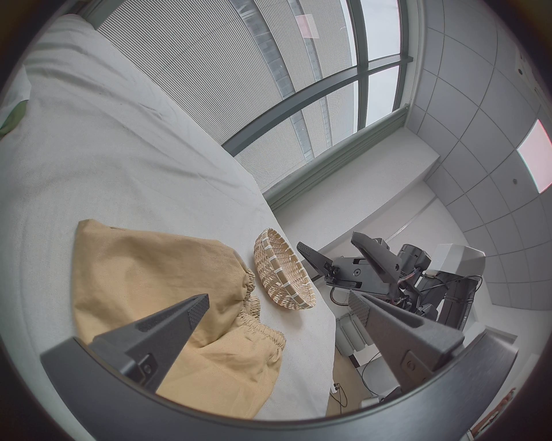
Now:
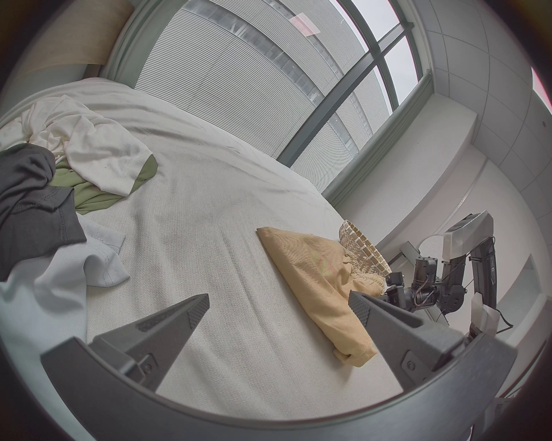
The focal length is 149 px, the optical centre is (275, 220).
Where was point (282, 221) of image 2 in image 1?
[152, 215]
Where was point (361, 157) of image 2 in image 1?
[314, 165]
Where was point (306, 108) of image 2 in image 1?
[270, 97]
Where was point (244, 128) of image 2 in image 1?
[194, 98]
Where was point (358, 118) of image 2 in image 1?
[321, 126]
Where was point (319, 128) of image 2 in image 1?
[277, 123]
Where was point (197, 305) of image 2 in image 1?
on the gripper
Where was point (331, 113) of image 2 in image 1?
[296, 109]
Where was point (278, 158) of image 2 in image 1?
[223, 144]
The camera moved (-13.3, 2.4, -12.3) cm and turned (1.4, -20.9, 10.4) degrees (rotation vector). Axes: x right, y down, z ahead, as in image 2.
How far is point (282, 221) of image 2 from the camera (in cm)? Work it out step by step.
Same point in image 1: (152, 215)
Lens distortion: too large to triangulate
Estimated depth ≈ 38.0 cm
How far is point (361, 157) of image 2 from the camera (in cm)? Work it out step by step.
Same point in image 1: (314, 165)
Lens distortion: too large to triangulate
Estimated depth ≈ 152.5 cm
